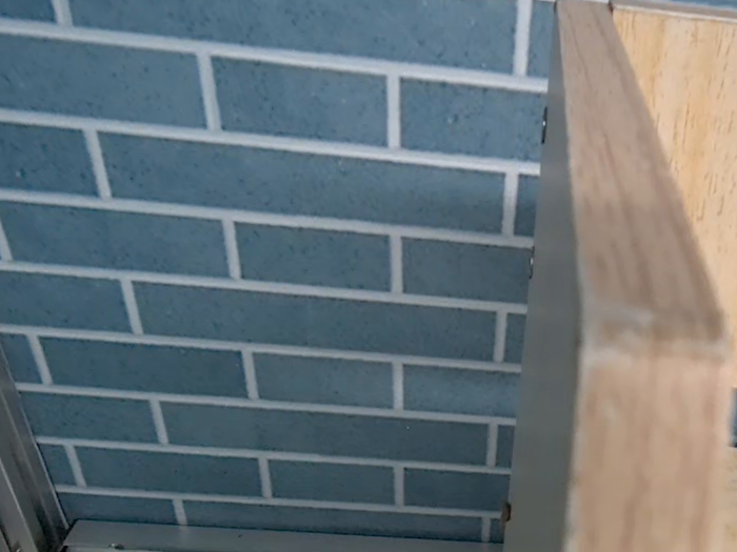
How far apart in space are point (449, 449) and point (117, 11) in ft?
0.965

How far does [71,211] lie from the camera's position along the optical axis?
0.452 metres

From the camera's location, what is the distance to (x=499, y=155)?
14.63 inches

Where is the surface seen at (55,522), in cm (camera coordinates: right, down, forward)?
(-19.9, 15.7, 54.6)

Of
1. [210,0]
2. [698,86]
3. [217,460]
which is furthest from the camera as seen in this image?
[217,460]

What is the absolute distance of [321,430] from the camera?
491 millimetres

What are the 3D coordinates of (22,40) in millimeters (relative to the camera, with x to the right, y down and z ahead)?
(-158, -106, 411)

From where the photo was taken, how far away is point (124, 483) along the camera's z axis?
55.2 centimetres

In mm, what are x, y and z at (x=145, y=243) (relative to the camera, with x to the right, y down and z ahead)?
(-116, -15, 451)

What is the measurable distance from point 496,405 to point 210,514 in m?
0.232

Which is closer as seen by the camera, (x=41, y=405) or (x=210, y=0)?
(x=210, y=0)

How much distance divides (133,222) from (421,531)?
0.267 meters

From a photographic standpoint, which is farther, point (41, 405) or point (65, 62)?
point (41, 405)

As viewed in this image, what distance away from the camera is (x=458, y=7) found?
34.6 centimetres

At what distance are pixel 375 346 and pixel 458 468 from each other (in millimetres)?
103

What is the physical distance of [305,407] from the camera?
483 mm

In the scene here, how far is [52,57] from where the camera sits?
1.348ft

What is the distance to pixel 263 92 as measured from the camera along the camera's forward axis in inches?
15.36

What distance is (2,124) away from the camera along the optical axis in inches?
17.15

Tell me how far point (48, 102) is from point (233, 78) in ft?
0.318

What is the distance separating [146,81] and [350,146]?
0.102 meters

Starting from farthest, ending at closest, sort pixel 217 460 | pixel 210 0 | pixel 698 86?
pixel 217 460
pixel 210 0
pixel 698 86

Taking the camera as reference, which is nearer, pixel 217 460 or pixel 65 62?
pixel 65 62
